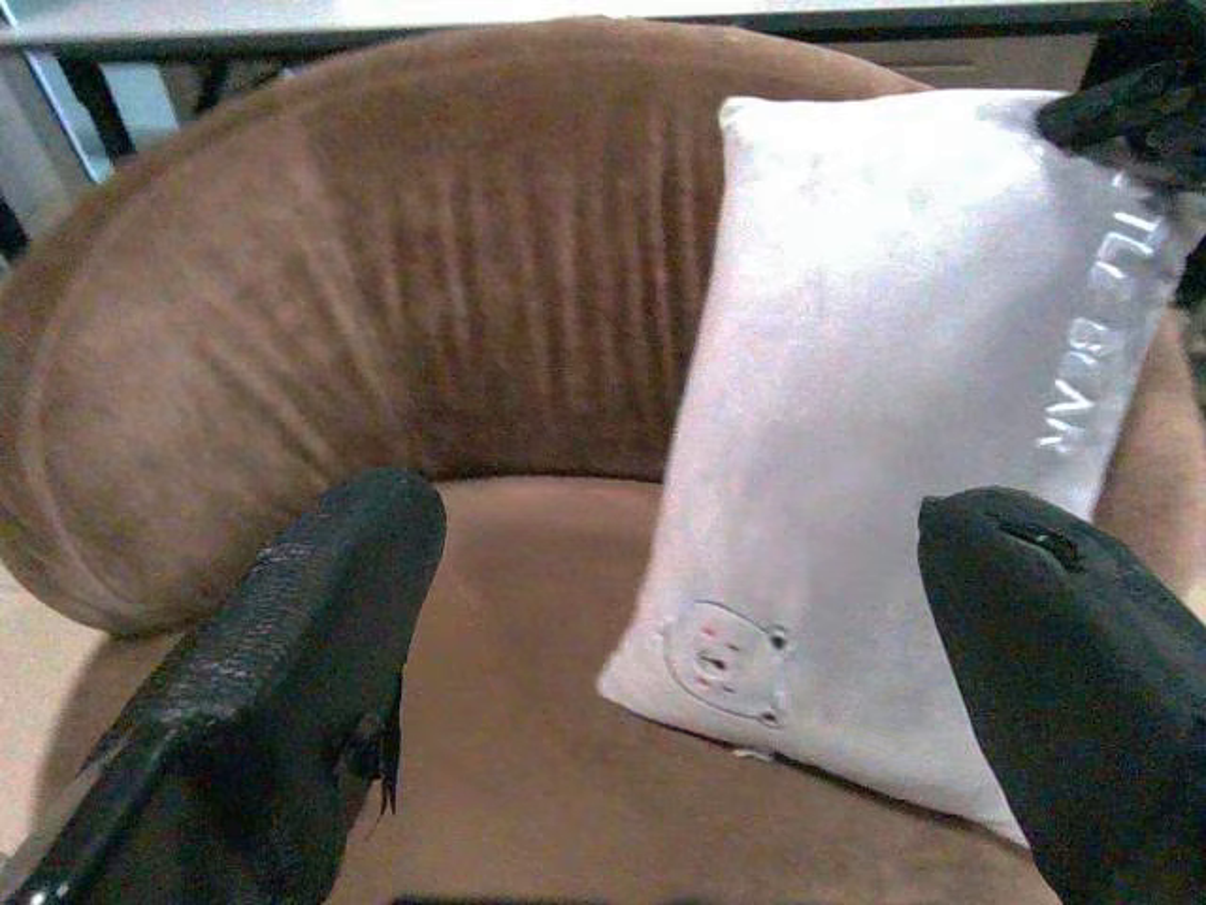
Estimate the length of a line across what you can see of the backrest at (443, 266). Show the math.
Physical size: about 38.5 cm
Opposite edges: (378, 48), (505, 472)
Apparent size = sqrt((505 - 378)^2 + (472 - 48)^2) = 443 px
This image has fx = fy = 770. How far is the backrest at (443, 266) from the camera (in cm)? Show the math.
Depth = focal length * physical size / apparent size = 770 * 38.5 / 443 = 66.9 cm
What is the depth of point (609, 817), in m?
0.473
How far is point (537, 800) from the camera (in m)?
0.481
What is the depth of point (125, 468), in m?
0.553
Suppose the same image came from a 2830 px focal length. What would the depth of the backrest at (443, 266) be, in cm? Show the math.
Depth = focal length * physical size / apparent size = 2830 * 38.5 / 443 = 245.9 cm
